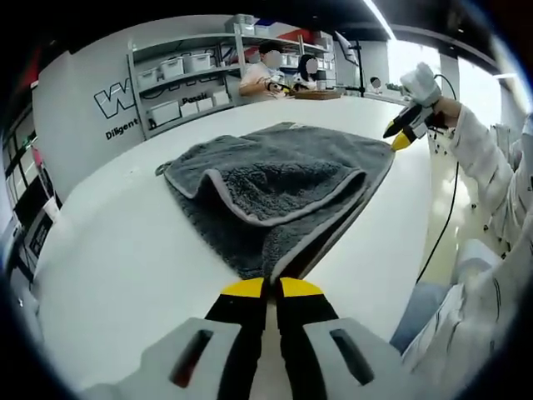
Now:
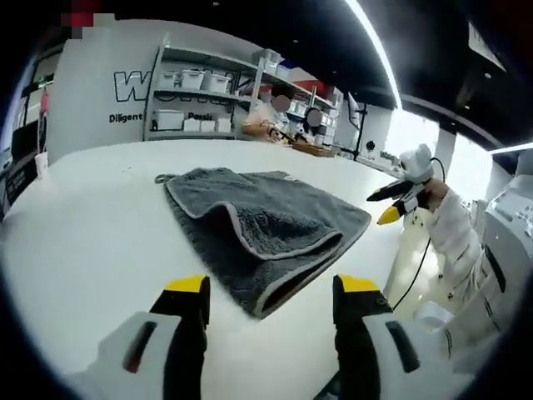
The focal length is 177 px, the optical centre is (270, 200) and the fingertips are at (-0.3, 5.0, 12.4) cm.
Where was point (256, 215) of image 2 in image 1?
[249, 173]
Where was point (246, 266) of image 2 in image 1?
[252, 240]
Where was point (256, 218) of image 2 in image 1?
[249, 177]
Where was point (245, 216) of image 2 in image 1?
[233, 179]
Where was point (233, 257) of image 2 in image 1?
[236, 232]
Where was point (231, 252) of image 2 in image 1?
[231, 227]
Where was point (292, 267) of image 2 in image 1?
[309, 228]
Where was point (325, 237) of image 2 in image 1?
[345, 179]
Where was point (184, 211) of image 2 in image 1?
[182, 193]
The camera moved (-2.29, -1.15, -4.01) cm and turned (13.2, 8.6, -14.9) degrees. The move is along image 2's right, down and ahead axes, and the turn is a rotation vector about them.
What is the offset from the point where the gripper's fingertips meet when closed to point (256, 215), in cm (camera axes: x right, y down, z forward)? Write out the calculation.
Match in image 1: (249, 173)
Lens distortion: small
With the camera's turn undone = (249, 173) rotated by (-13.2, -8.6, 14.9) degrees = (225, 205)
Shift in x = 225 - 256 = -31 px
Pixels from centre = 225 - 270 = -45 px
Depth = (focal length · move right - pixels from centre · move ahead) / shift = (177 · (-2.29) - (-45) · (-4.01)) / (-31) = (-405.33 - 180.45) / (-31) = -585.78 / (-31) = 18.9 cm
Right of the camera = (x - centre x) · depth / focal length = (256 - 270) · 18.9 / 177 = -1.5 cm
Down from the camera = (y - centre y) · depth / focal length = (215 - 200) · 18.9 / 177 = 1.6 cm
Offset = (right, down, depth) - fingertips = (-1.5, 1.6, 18.9) - (-0.3, 5.0, 12.4) = (-1.2, -3.4, 6.5) cm
Is that point where the fingertips would close? no
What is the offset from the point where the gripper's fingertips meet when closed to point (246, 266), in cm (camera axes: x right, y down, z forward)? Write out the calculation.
Match in image 1: (252, 240)
Lens distortion: small
With the camera's turn undone = (252, 240) rotated by (-13.2, -8.6, 14.9) degrees = (205, 277)
Shift in x = 205 - 246 = -41 px
Pixels from centre = 205 - 270 = -65 px
Depth = (focal length · move right - pixels from centre · move ahead) / shift = (177 · (-2.29) - (-65) · (-4.01)) / (-41) = (-405.33 - 260.65) / (-41) = -665.98 / (-41) = 16.2 cm
Right of the camera ≈ -2.3 cm
Down from the camera ≈ 6.3 cm
Offset = (right, down, depth) - fingertips = (-2.3, 6.3, 16.2) - (-0.3, 5.0, 12.4) = (-2.0, 1.3, 3.8) cm
Is that point where the fingertips would close? no
